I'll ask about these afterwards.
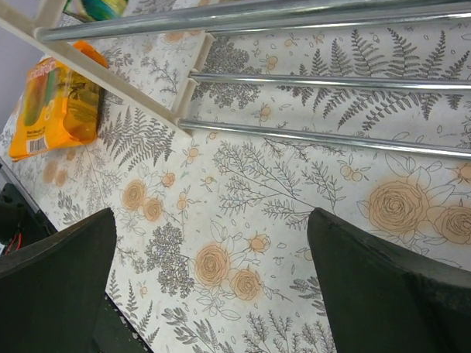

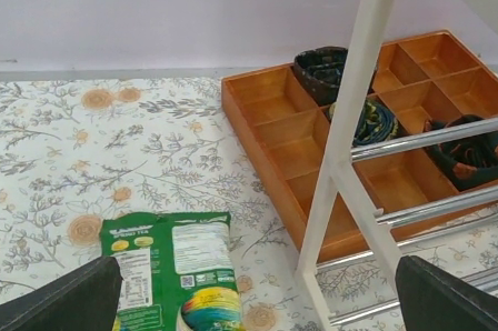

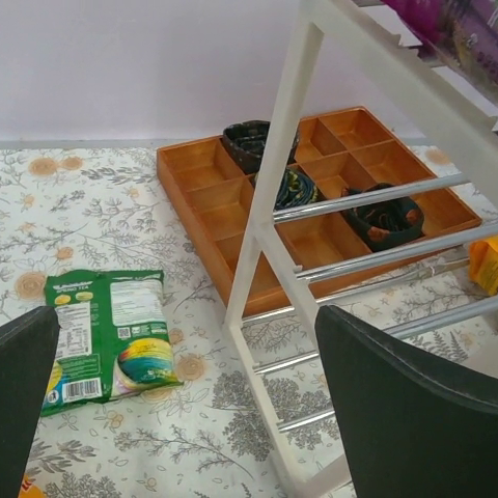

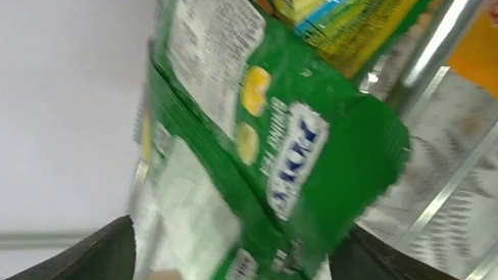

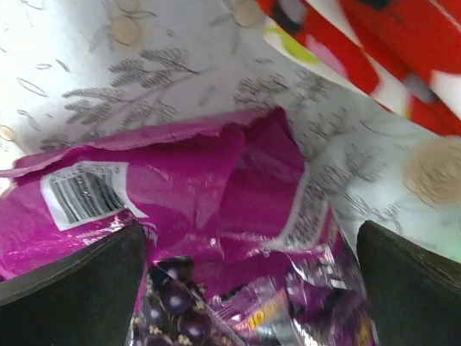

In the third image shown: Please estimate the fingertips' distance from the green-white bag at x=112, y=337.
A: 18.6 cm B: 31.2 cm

B

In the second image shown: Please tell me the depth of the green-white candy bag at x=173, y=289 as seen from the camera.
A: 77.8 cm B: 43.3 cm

B

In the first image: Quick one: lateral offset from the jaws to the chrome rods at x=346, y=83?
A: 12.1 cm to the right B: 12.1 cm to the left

A

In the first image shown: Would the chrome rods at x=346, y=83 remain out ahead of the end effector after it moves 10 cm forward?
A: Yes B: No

A

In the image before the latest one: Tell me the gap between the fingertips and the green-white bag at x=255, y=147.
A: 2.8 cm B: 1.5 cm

A

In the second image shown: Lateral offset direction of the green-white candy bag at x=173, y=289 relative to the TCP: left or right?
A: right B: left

B

